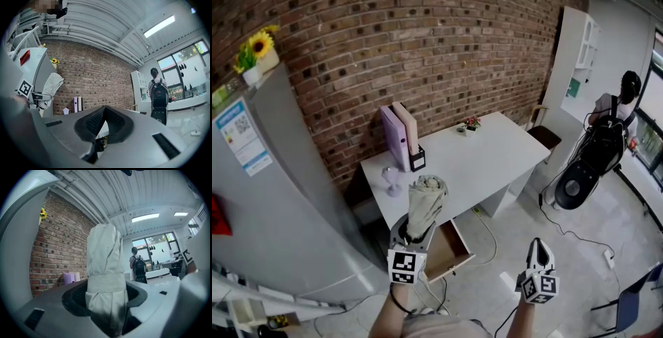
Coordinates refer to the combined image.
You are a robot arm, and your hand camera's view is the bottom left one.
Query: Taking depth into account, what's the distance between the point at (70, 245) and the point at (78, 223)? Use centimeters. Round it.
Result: About 57 cm
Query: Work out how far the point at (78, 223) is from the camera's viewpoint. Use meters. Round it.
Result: About 0.91 m
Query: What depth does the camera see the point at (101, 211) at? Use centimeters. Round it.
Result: About 108 cm
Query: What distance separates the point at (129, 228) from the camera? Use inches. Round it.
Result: About 94 in
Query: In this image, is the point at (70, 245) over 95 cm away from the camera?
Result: Nope
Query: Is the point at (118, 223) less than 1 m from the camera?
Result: Nope
